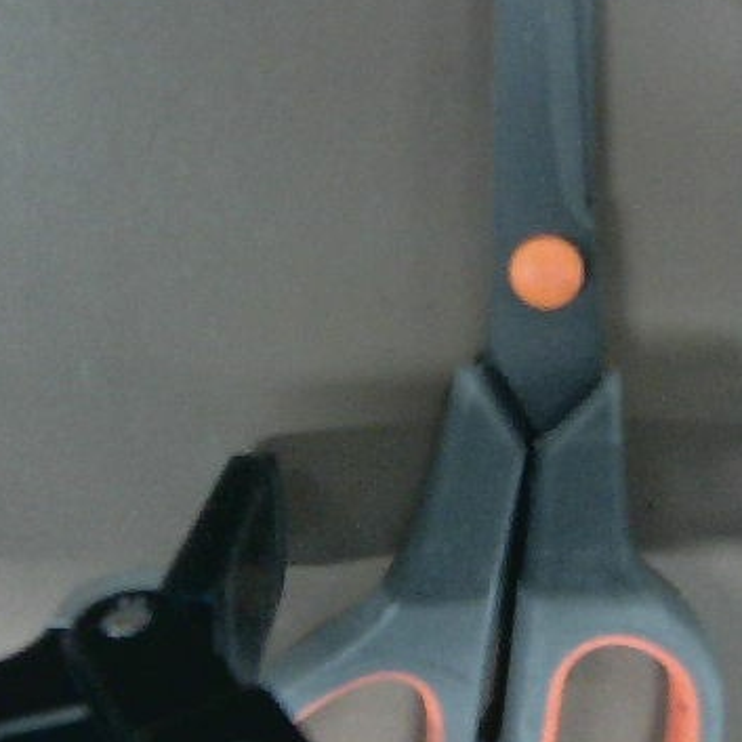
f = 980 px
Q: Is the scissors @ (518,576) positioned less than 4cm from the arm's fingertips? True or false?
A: true
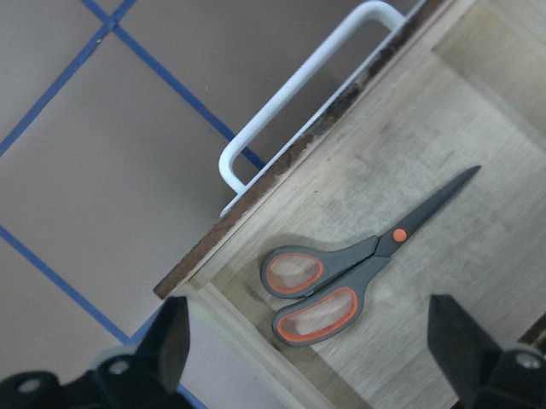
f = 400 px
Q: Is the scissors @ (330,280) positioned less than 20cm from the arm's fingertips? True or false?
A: true
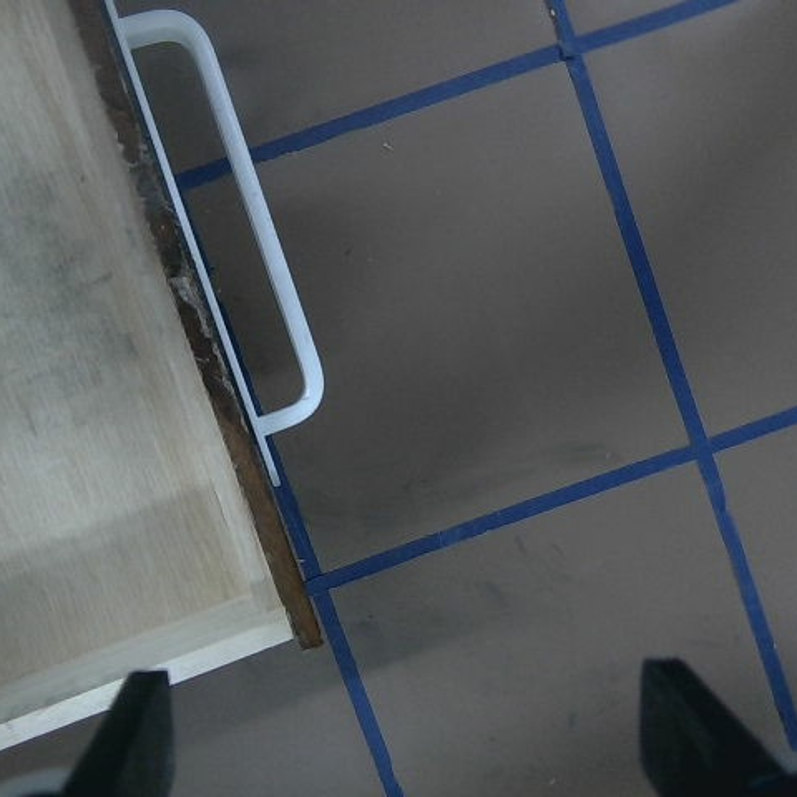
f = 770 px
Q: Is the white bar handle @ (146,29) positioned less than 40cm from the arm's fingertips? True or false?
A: true
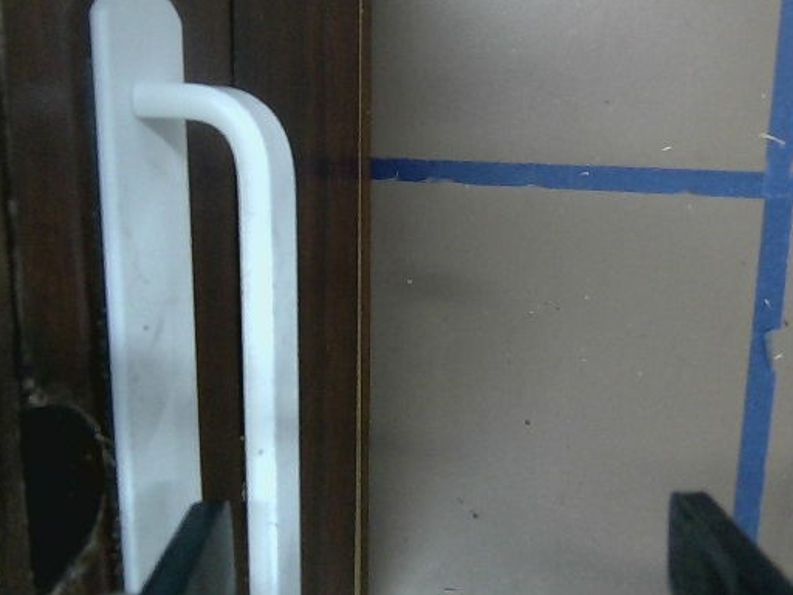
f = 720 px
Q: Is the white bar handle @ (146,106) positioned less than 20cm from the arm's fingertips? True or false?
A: true
